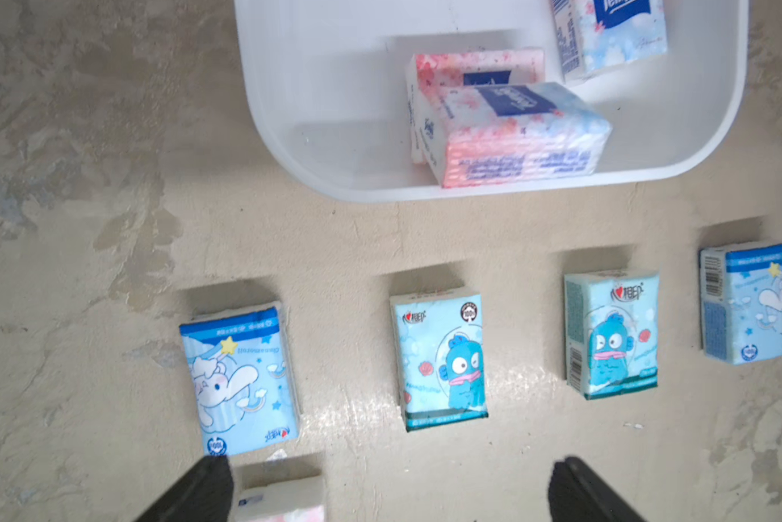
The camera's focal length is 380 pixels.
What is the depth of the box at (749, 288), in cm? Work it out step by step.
Physical span ≈ 7.3 cm
Endpoints: (749, 243), (751, 361)
Span in pixels = √((751 - 749)² + (361 - 243)²) = 118 px
Depth = focal length · physical span / span in pixels = 380 · 7.3 / 118 = 23.5 cm
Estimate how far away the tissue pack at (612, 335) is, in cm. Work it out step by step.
Physical span ≈ 7.3 cm
Endpoints: (611, 271), (614, 394)
Span in pixels = √((614 - 611)² + (394 - 271)²) = 123 px
Depth = focal length · physical span / span in pixels = 380 · 7.3 / 123 = 22.6 cm
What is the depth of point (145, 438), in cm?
22.7
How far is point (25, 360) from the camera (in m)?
0.213
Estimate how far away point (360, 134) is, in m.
0.224
